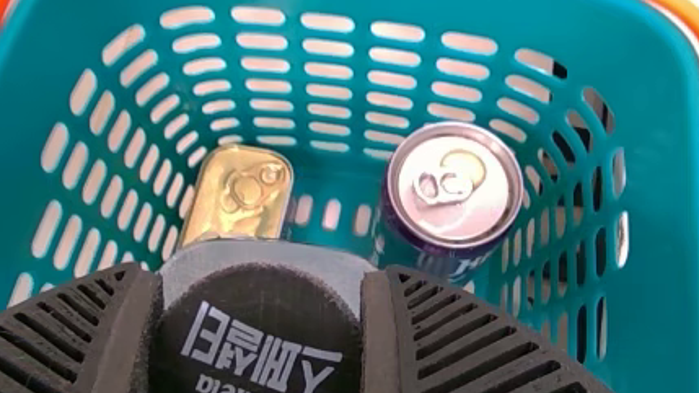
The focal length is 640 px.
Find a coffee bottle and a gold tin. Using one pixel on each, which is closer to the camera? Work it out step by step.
Coffee bottle: at (256, 369), depth: about 11.0 cm
Gold tin: at (243, 189), depth: about 37.5 cm
Comparison: 11.0 < 37.5
Answer: coffee bottle
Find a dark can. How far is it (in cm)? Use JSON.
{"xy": [455, 186], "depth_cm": 25.8}
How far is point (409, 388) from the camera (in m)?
0.088
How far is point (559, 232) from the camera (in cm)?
30.4
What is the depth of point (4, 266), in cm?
25.1
